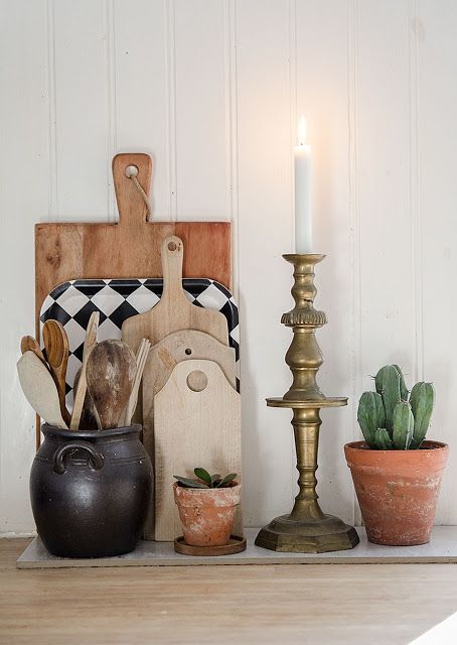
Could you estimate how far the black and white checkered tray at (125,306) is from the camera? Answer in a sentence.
Relative to the camera, the black and white checkered tray at (125,306) sits at a depth of 6.3 feet.
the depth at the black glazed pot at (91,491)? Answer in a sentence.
The range from the camera to the black glazed pot at (91,491) is 5.7 feet.
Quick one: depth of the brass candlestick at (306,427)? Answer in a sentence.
Measured from the camera, the brass candlestick at (306,427) is 6.0 feet away.
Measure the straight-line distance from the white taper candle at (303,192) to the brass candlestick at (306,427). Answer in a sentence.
The distance from the white taper candle at (303,192) to the brass candlestick at (306,427) is 1.0 feet.
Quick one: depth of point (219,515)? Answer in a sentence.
The distance from the camera to point (219,515) comes out to 5.8 feet.
